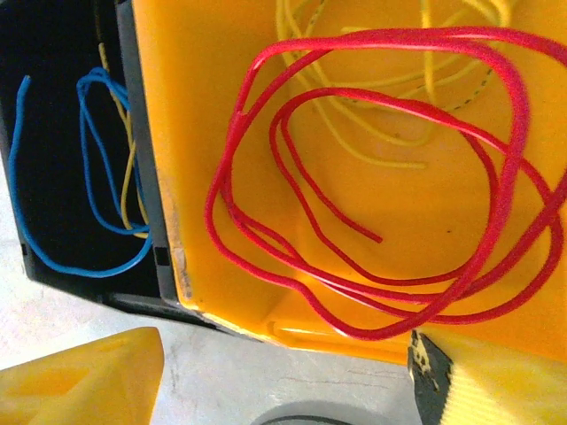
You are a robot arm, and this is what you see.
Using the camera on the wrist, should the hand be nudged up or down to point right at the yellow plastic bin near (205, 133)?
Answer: up
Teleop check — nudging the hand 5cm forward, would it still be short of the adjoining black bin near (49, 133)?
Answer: Yep.
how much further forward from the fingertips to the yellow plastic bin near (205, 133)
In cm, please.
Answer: 5.2
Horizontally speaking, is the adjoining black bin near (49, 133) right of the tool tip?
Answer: Nope.
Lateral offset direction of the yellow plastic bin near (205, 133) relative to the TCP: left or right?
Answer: left
